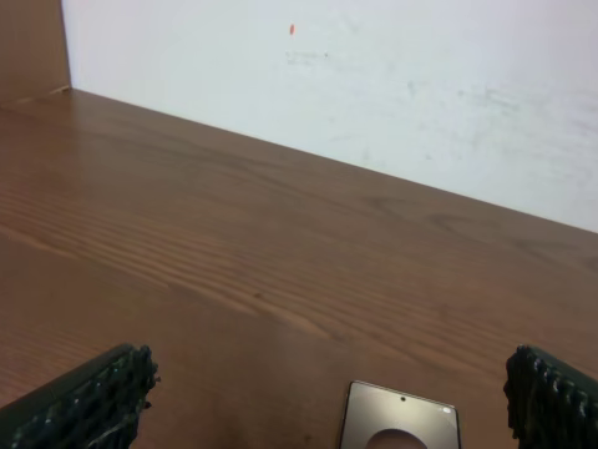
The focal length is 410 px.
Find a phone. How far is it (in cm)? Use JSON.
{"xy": [395, 419], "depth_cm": 26.4}
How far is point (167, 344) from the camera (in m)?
0.29
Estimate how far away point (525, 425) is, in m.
0.09
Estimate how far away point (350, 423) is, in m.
0.26
